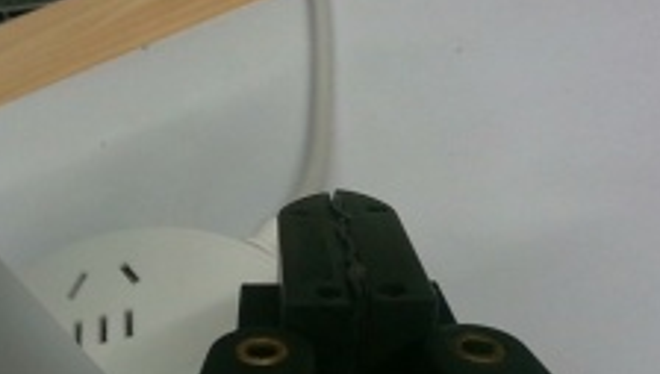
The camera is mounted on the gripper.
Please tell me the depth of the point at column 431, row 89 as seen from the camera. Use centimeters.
22.5 centimeters

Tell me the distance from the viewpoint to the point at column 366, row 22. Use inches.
9.9 inches

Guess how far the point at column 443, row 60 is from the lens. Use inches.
9.2 inches

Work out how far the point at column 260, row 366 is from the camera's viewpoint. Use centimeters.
6.8 centimeters

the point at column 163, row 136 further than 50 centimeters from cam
no

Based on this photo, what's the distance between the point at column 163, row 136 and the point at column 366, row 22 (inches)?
3.5 inches

